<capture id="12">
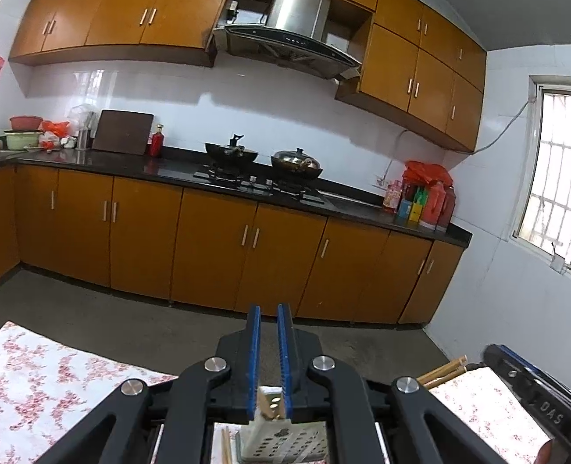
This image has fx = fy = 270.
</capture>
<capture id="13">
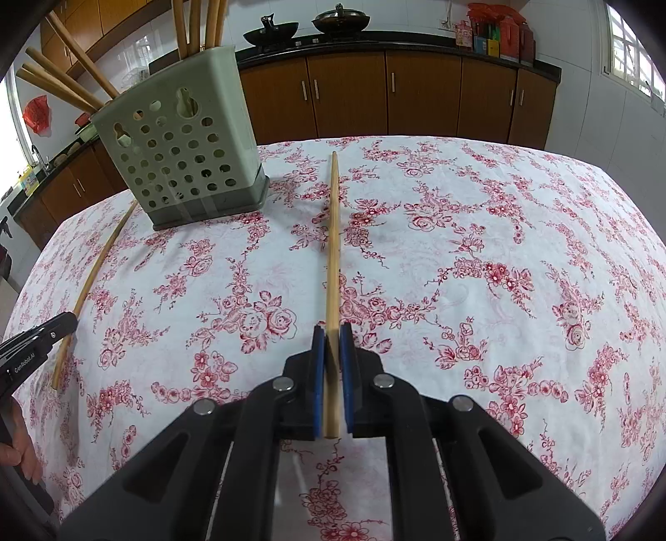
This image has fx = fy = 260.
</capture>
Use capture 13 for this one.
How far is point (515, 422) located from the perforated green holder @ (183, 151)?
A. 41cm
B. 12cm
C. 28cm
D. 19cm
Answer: C
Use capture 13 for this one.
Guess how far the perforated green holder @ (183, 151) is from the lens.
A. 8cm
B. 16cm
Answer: B
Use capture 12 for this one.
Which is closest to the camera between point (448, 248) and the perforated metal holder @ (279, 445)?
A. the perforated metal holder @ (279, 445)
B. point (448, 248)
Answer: A
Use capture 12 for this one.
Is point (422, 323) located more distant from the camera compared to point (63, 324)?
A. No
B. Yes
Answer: B
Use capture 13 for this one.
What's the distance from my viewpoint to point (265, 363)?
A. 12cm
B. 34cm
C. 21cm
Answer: A
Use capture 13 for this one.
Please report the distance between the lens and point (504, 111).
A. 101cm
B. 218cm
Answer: A
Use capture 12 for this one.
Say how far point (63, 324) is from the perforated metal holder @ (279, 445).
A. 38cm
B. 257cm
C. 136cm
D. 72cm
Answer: C
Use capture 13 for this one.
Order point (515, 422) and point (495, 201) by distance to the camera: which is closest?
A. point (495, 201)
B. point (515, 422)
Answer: B
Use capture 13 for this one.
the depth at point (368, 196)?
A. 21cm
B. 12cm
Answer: A
